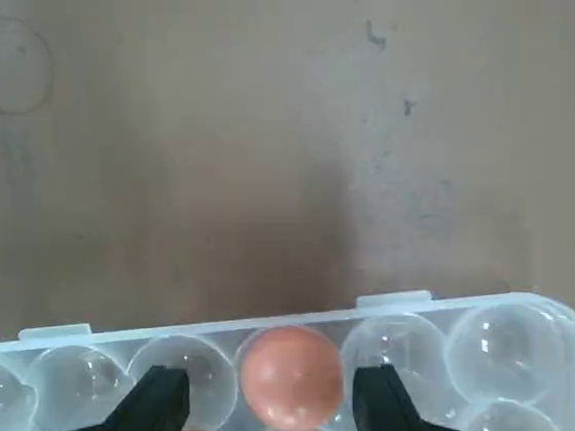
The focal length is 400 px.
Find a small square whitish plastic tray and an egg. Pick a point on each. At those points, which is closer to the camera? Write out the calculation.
Small square whitish plastic tray: at (503, 368), depth ~ 18.5 cm
Egg: at (290, 366), depth ~ 15.4 cm
Compare the depths: 15.4 < 18.5
Closer: egg
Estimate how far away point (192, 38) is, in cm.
18.2
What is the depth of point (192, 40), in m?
0.182
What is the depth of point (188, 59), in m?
0.183
